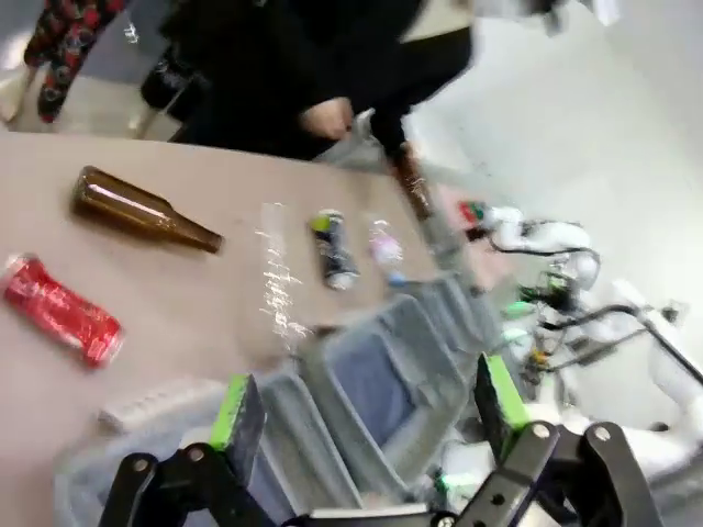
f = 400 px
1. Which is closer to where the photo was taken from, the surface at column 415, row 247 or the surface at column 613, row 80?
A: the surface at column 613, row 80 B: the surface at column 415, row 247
B
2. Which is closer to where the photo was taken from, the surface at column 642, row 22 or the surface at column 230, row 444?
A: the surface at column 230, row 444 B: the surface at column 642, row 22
A
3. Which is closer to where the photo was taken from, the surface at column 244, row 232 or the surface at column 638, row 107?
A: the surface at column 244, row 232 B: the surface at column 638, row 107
A
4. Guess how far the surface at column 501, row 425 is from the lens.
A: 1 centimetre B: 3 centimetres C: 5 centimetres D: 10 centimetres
D
